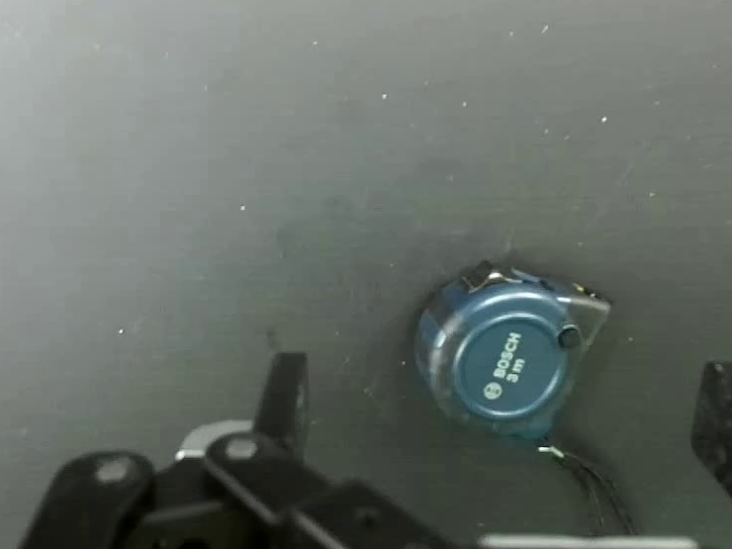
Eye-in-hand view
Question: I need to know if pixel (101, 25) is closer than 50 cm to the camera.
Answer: Yes.

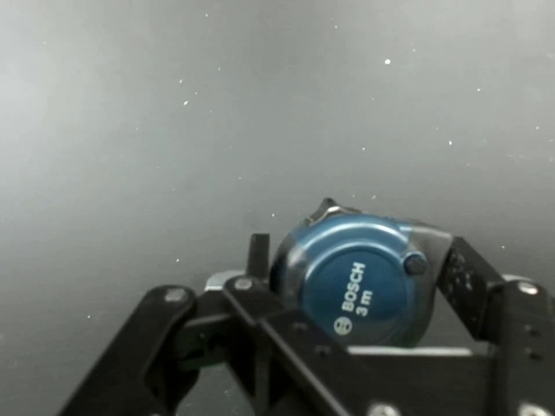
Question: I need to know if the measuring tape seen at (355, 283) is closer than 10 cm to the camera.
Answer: No.

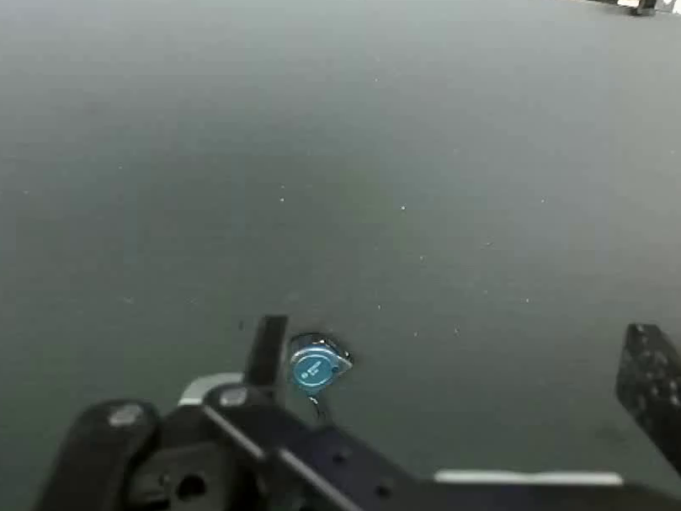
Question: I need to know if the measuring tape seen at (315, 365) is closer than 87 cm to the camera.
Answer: Yes.

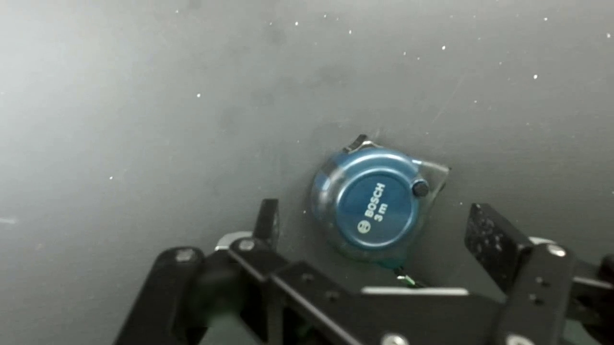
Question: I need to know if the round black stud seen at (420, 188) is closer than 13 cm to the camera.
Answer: No.

